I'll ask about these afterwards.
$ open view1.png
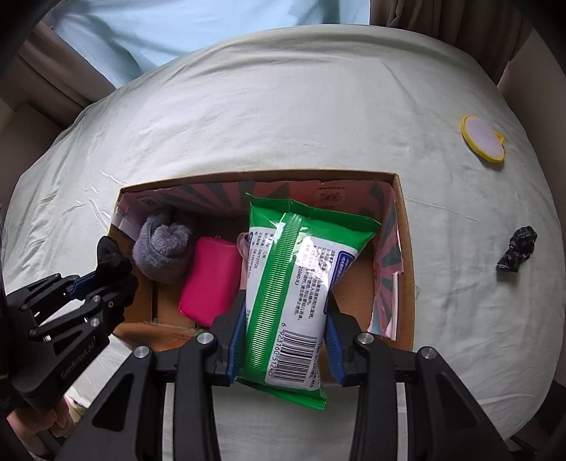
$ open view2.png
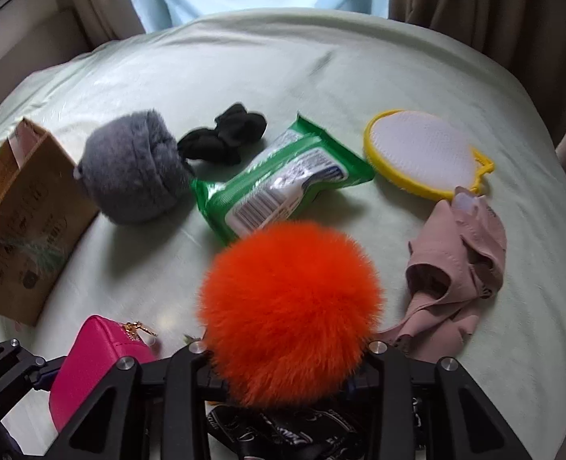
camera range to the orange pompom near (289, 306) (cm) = 6.8
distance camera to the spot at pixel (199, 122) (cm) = 23.4
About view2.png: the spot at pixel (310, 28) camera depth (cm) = 35.0
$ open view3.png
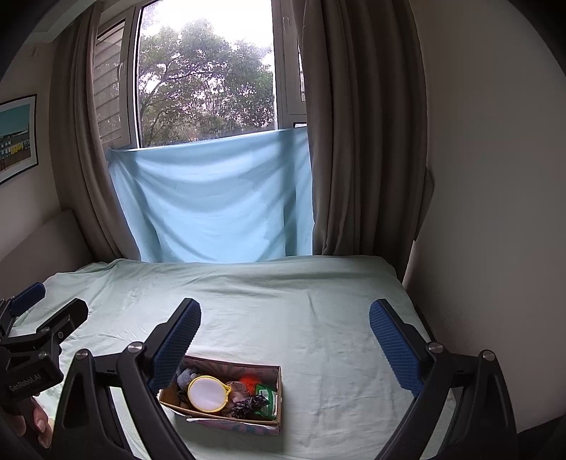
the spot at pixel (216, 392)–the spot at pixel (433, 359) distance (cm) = 53.7
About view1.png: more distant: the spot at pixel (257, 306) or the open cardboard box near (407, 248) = open cardboard box near (407, 248)
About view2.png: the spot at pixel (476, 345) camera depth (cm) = 10.8
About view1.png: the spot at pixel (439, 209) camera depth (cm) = 24.5
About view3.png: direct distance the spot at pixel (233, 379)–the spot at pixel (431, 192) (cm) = 104.8
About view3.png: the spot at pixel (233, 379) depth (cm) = 54.0
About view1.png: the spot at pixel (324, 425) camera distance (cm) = 20.2
